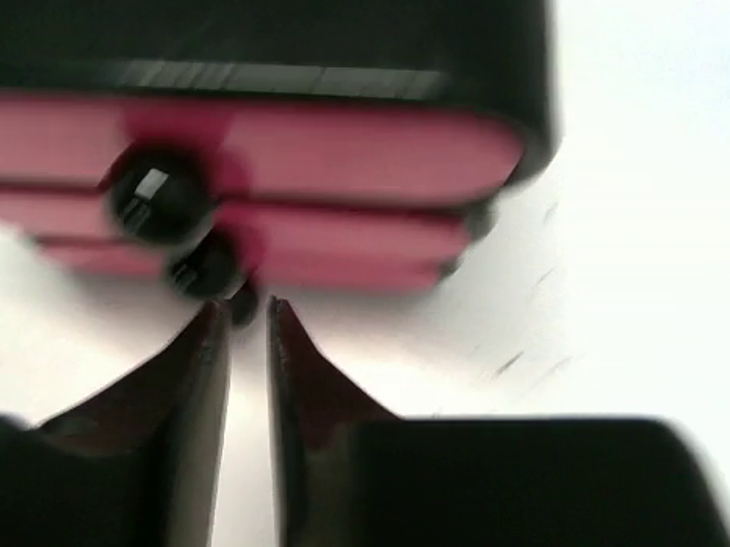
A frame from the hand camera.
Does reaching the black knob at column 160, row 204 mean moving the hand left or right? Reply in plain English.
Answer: Looks like left.
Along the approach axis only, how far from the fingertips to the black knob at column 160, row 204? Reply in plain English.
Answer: Close to 0.8 inches.
